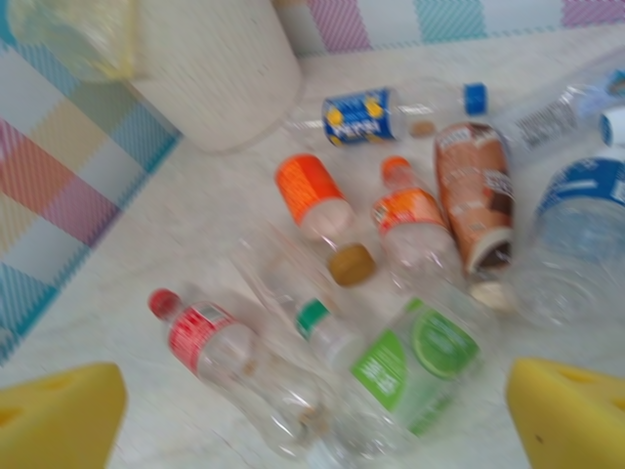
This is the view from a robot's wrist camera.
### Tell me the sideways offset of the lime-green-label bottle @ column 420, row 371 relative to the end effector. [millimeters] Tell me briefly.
Best guess: 71 mm to the right.

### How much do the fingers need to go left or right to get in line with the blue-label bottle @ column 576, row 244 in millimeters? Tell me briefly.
It comes to 167 mm to the right.

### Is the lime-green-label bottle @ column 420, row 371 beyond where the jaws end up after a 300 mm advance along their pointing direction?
no

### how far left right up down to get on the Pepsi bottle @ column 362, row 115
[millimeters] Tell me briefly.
Shift it 57 mm to the right and 4 mm up.

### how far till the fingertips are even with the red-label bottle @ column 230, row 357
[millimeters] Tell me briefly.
Looks like 182 mm.

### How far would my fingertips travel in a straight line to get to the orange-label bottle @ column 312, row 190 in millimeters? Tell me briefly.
Around 299 mm, I'd say.

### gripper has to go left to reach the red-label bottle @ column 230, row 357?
yes

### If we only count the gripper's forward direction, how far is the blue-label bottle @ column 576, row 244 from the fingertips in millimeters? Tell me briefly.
Roughly 145 mm ahead of the tips.

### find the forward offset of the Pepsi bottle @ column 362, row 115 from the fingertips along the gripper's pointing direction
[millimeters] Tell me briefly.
374 mm from the fingertips.

